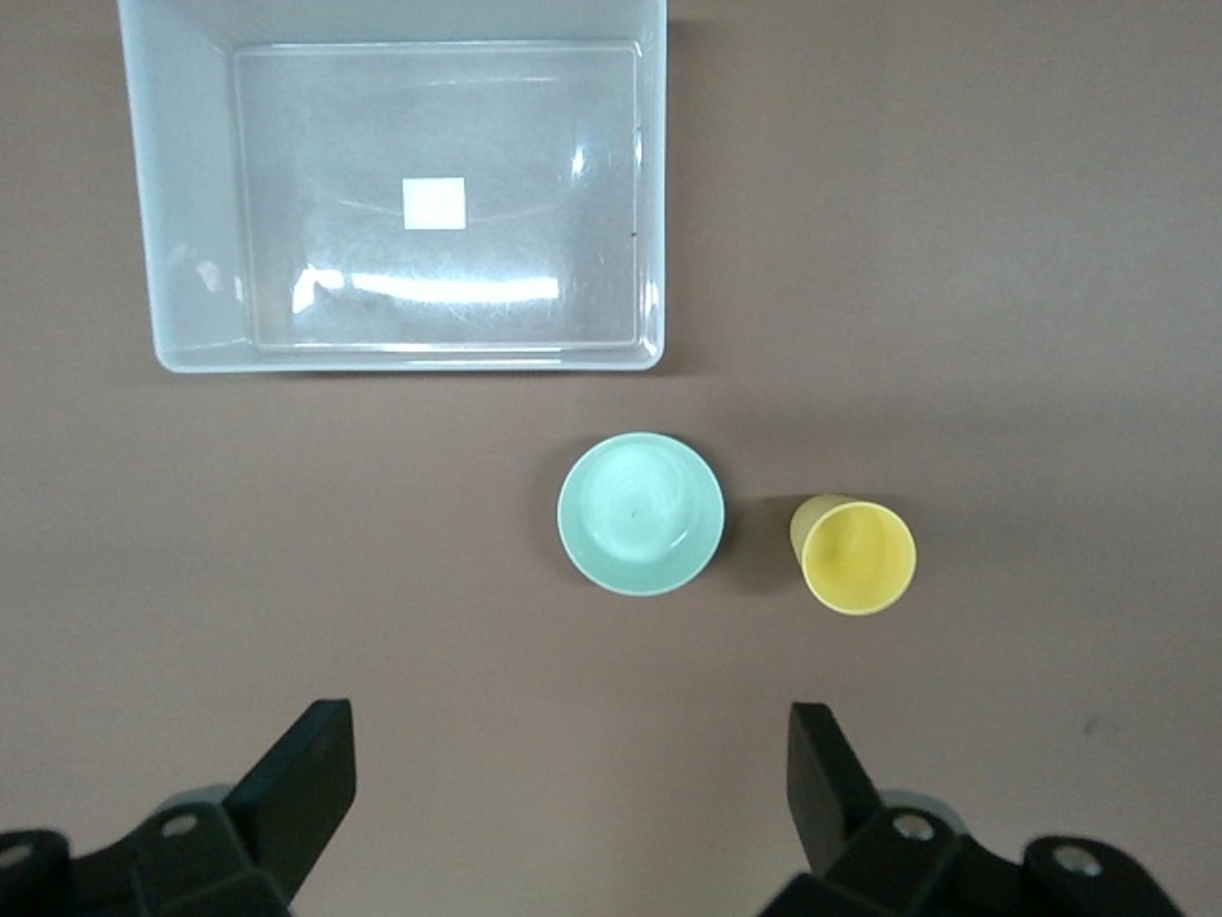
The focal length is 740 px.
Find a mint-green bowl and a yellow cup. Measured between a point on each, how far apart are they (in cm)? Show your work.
Mint-green bowl: at (640, 512), depth ~ 57.3 cm
Yellow cup: at (858, 554), depth ~ 53.8 cm
Offset across the image ~ 16.0 cm
Depth offset = 57.3 - 53.8 = 3.5 cm
Distance = sqrt(offset across the image**2 + depth offset**2) = sqrt(16.0**2 + 3.5**2) = 16.4 cm
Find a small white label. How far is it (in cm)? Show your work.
Position in the image: (436, 201)
Edges: (403, 204), (464, 204)
Span in the image = 464 - 403 = 61 px
True span ~ 4.5 cm
Distance = focal length * true span / span in the image = 740 * 4.5 / 61 = 54.6 cm
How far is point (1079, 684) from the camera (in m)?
0.59
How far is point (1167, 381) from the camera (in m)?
0.56
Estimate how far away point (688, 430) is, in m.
0.56
